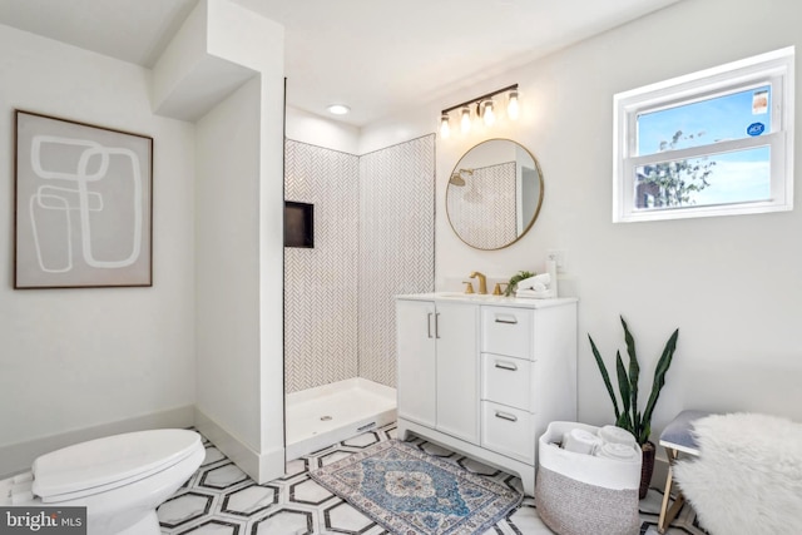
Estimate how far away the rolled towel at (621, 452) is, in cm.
161.3
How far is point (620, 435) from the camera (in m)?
1.766
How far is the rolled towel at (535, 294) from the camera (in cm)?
216.2
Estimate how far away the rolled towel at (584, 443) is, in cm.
172.3
